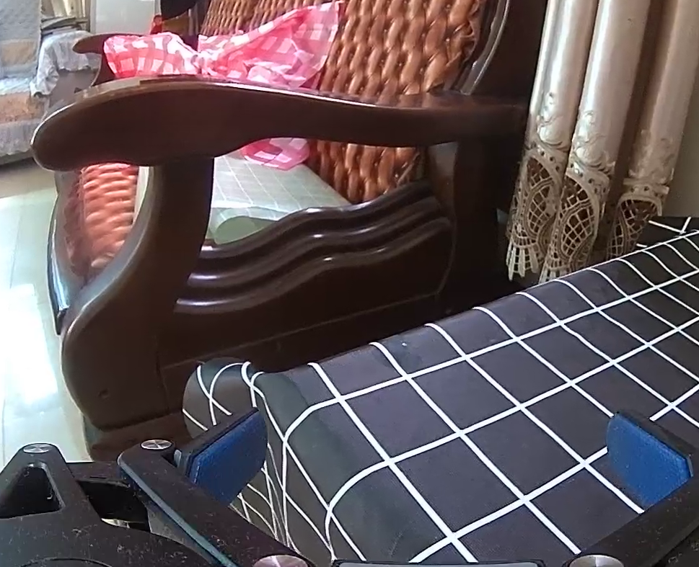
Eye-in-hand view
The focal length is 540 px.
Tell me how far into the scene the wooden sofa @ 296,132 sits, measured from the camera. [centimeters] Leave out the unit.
52.2
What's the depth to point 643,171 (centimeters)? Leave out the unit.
54.3
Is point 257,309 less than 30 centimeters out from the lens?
no
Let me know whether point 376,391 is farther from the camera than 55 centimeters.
no
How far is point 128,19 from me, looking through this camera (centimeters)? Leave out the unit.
225.0
